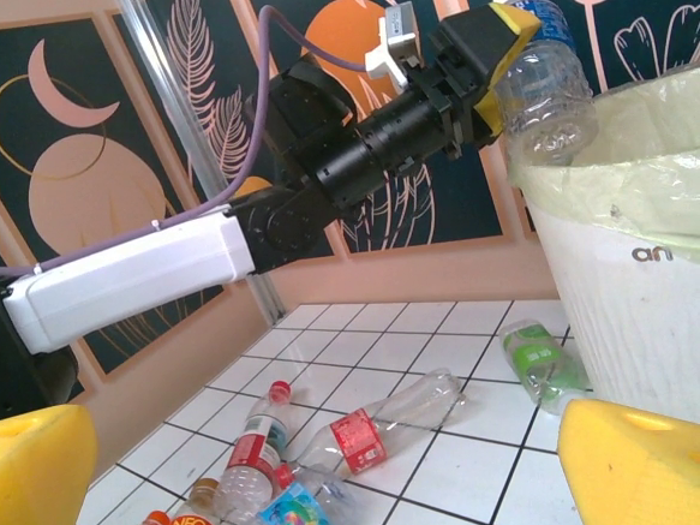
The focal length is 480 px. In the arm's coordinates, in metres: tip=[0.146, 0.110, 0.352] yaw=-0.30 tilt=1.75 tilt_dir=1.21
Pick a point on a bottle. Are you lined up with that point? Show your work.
Bottle: pixel (544, 91)
Where the gripper would land if lowered straight down: below the picture
Error right in the picture ≈ 0.185 m
Error up in the picture ≈ 0.297 m
Picture right, in the arm's axes = (cos(yaw), sin(yaw)) = (cos(-0.30), sin(-0.30)) = (0.955, -0.296)
Picture up, in the arm's axes = (-sin(yaw), cos(yaw)) = (0.296, 0.955)
Move = error right × picture right + error up × picture up = 0.185 × (0.955, -0.296) + 0.297 × (0.296, 0.955) = (0.265, 0.229) m
Target = tip + move = (0.146, 0.110) + (0.265, 0.229) = (0.411, 0.339) m
Distance to move = √(0.265² + 0.229²) = 0.350 m
Lined up (within 0.02 m)? 0.350 ≥ 0.02, so no
